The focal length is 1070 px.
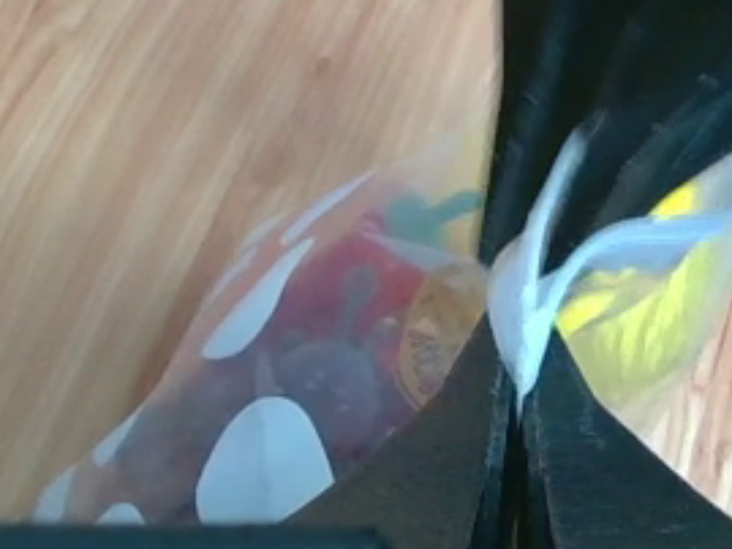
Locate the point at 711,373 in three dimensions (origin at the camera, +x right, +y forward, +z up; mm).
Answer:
(139, 416, -40)

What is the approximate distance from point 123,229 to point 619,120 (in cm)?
27.7

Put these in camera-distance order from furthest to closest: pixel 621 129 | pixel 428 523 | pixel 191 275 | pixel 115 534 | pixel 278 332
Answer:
pixel 191 275, pixel 278 332, pixel 621 129, pixel 428 523, pixel 115 534

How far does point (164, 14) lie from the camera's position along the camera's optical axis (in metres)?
0.425

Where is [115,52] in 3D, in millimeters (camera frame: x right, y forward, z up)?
(-94, 416, 85)

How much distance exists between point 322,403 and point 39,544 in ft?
0.487

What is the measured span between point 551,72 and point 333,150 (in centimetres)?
27.3

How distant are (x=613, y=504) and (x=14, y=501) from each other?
0.310 meters

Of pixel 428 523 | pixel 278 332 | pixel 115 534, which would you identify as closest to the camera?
pixel 115 534

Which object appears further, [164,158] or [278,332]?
[164,158]

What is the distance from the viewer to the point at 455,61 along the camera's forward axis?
0.442 metres

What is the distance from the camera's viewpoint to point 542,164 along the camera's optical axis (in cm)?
16.1

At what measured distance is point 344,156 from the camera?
1.375ft

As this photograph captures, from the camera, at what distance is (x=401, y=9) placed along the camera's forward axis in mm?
445

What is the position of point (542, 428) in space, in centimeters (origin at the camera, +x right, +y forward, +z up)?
(1.7, 10.3, -1.5)

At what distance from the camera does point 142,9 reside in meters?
0.424

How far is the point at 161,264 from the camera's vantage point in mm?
393

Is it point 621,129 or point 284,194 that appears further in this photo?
point 284,194

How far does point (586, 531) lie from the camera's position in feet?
0.255

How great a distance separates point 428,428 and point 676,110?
0.061m

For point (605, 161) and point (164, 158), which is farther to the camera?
point (164, 158)

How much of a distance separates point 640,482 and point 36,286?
1.067 feet

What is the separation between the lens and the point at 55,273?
0.387m
